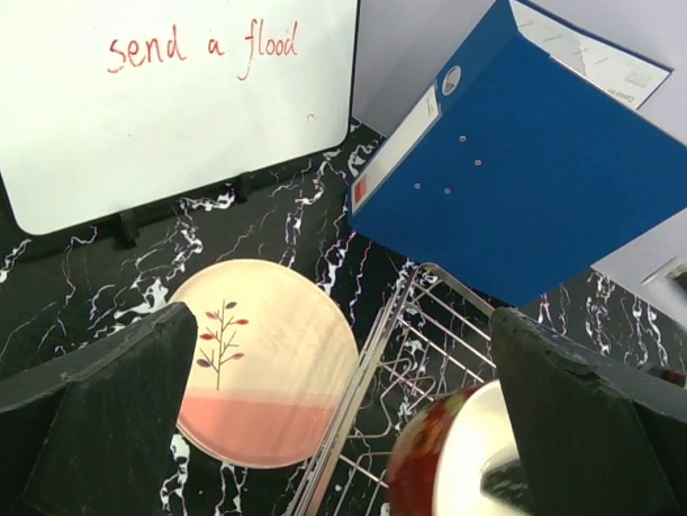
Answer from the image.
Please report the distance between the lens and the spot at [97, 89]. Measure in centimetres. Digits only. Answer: 43.8
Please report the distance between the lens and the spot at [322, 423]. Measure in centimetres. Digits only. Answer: 49.8
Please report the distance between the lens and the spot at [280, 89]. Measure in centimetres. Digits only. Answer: 58.1
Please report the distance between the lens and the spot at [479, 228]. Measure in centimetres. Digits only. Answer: 61.6
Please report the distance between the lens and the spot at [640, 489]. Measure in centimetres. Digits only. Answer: 7.6
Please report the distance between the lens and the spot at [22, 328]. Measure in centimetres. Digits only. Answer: 43.5
